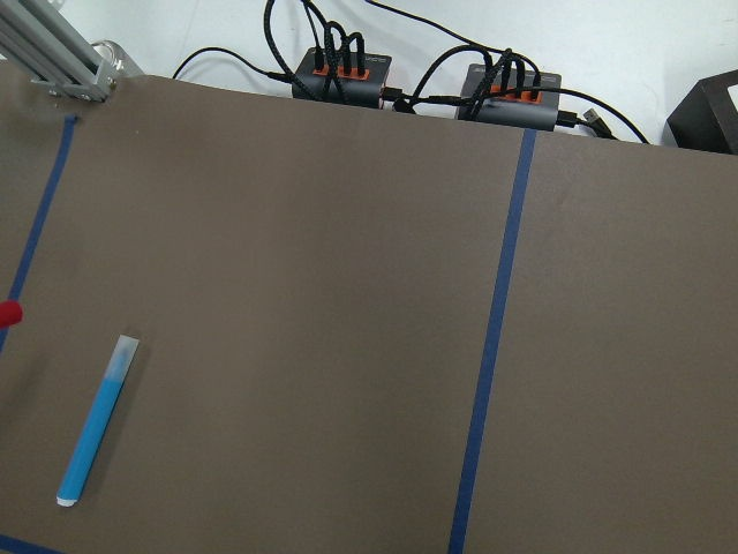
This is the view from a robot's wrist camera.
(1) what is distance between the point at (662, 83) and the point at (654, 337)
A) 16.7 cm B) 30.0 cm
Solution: B
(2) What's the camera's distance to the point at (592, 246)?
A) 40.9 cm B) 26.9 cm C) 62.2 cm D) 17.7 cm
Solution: A
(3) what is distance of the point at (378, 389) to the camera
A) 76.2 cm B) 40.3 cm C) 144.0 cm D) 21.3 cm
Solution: B
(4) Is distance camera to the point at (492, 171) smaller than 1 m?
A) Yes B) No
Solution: A
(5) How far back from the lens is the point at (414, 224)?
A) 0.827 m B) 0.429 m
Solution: B
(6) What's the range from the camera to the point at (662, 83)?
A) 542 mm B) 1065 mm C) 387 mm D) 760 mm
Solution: A
